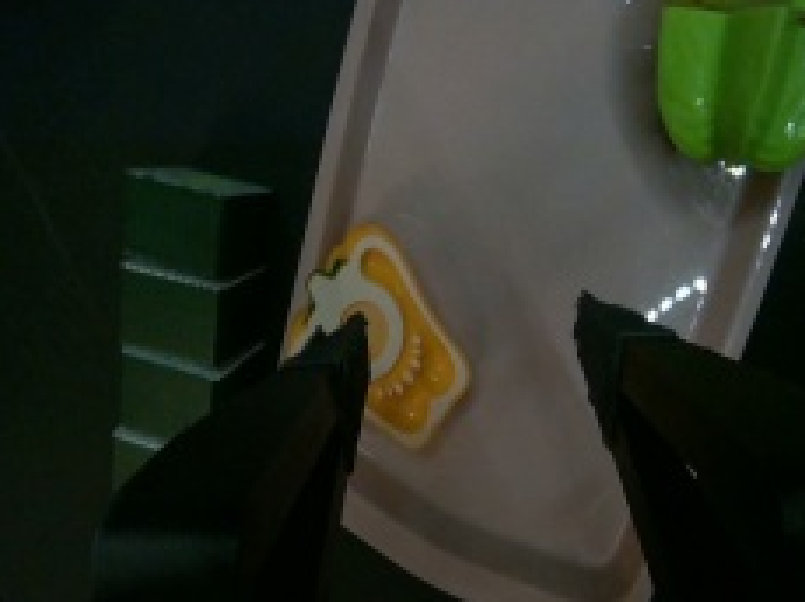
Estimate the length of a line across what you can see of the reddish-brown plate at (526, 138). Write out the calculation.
Actual size: about 14.5 cm
Edges: (322, 156), (772, 263)
Size in the image = sqrt((772 - 322)^2 + (263 - 156)^2) = 463 px
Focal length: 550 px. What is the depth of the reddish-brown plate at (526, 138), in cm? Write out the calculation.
Distance = focal length * actual size / size in the image = 550 * 14.5 / 463 = 17.2 cm
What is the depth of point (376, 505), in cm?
19.2
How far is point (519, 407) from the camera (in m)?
0.19
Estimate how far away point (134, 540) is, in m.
0.07
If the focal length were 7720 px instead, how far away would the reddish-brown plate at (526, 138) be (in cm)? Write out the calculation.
Distance = focal length * actual size / size in the image = 7720 * 14.5 / 463 = 241.8 cm
